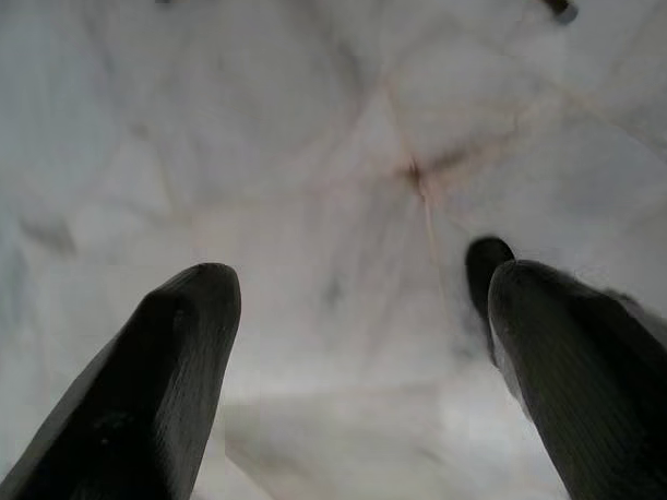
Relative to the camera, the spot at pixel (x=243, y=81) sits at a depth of 78 cm.
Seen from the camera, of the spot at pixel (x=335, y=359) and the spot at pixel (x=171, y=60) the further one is the spot at pixel (x=171, y=60).
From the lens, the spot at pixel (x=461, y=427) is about 65 cm away.
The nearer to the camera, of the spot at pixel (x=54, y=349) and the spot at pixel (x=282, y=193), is the spot at pixel (x=282, y=193).
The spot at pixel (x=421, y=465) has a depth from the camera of 66 cm.
